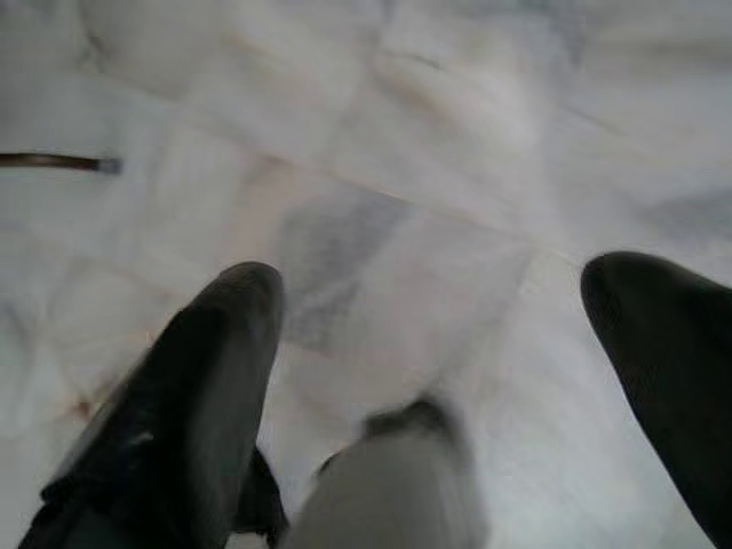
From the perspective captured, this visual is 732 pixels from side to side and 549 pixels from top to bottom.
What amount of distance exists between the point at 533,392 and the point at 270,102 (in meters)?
0.589

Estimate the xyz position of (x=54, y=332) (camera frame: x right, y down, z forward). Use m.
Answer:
(-0.527, 0.107, 0.774)

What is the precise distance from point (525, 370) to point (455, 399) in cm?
9.5

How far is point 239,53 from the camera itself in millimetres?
781

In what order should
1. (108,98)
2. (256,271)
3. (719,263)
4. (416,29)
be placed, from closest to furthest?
1. (256,271)
2. (719,263)
3. (416,29)
4. (108,98)

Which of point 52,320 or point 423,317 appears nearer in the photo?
point 423,317

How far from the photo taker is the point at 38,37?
849 mm

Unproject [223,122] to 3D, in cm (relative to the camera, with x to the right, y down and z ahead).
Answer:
(-23.7, -24.5, 76.6)

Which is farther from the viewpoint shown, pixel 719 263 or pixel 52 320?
pixel 52 320

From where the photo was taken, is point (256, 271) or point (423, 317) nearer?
point (256, 271)

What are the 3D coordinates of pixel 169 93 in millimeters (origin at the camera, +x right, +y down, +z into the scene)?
(-338, -305, 792)

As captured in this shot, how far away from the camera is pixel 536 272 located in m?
0.583

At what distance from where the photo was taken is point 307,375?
630 mm

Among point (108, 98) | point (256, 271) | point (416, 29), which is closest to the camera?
point (256, 271)

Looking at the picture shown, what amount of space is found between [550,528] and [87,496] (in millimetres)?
607

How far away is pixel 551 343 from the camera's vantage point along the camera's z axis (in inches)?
22.41

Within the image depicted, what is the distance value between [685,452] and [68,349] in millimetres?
890

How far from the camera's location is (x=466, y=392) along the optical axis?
1.912ft

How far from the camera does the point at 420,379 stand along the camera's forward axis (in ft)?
1.960

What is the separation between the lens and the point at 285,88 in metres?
0.745

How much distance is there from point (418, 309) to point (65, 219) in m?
0.640

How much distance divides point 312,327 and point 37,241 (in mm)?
549

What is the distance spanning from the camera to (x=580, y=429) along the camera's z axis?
1.801ft
